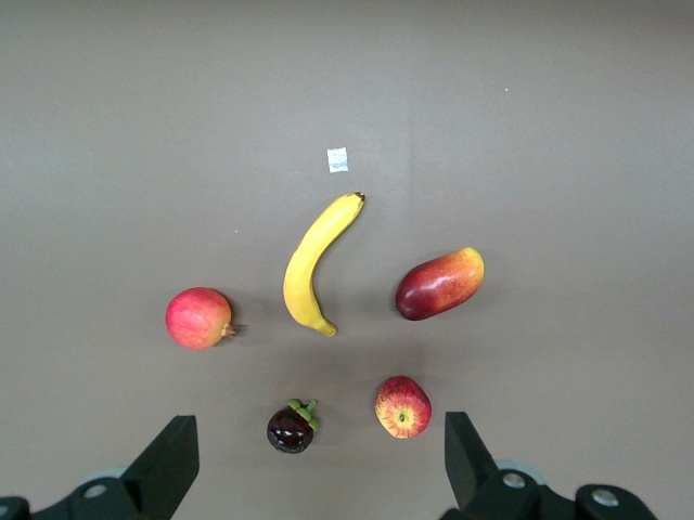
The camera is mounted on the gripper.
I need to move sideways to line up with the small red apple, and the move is 0.075 metres to the right.
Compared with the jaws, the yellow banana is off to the left.
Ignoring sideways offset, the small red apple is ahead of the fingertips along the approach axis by 0.336 metres.
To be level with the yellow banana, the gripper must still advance 0.363 metres.
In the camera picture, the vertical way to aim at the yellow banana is up.
